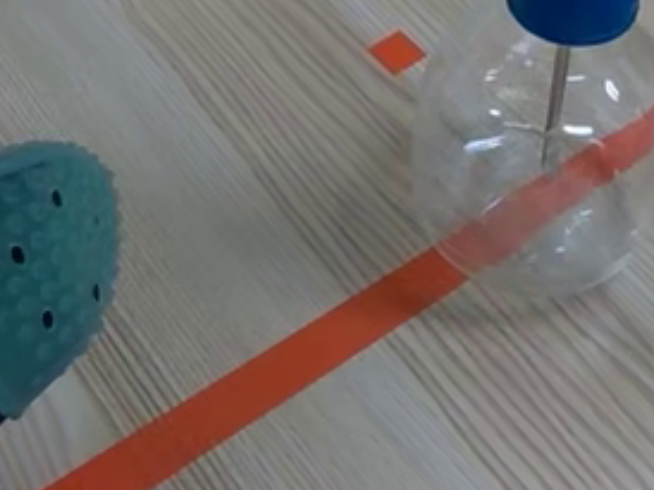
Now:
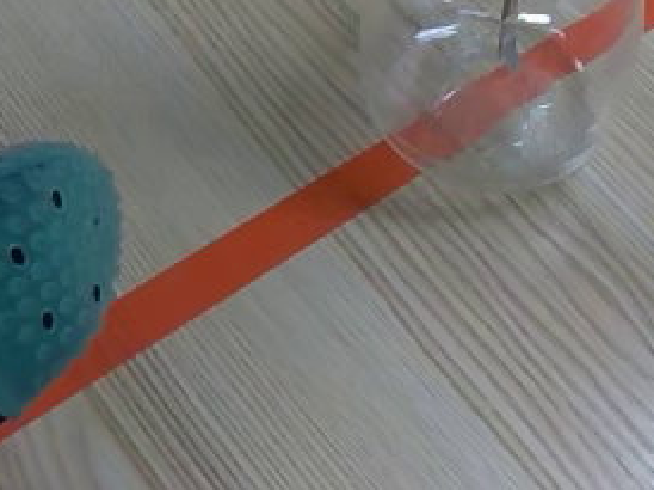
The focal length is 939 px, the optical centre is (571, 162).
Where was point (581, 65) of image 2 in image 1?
[619, 173]
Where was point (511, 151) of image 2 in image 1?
[554, 256]
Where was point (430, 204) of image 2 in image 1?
[478, 308]
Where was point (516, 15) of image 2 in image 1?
[559, 127]
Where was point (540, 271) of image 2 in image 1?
[585, 372]
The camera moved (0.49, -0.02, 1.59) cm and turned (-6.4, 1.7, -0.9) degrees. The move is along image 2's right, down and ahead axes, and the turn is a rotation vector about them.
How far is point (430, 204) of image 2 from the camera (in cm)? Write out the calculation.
Same point in image 1: (478, 308)
Lens distortion: small
With the camera's turn undone = (478, 308) rotated by (6.4, -1.7, 0.9) degrees = (449, 201)
Parallax in x = 449 - 430 = 19 px
Pixels from centre = 449 - 571 = -122 px
Depth = (focal length * move right - pixels from centre * move ahead) / parallax = (939 * 0.49 - (-122) * 1.59) / 19 = (460.11 - (-193.98)) / 19 = 654.09 / 19 = 34.4 cm
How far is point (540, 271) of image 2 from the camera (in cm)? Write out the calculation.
Same point in image 1: (585, 372)
Lens distortion: small
With the camera's turn undone = (585, 372) rotated by (6.4, -1.7, 0.9) degrees = (555, 264)
Parallax in x = 555 - 540 = 15 px
Pixels from centre = 555 - 571 = -16 px
Depth = (focal length * move right - pixels from centre * move ahead) / parallax = (939 * 0.49 - (-16) * 1.59) / 15 = (460.11 - (-25.44)) / 15 = 485.55 / 15 = 32.4 cm
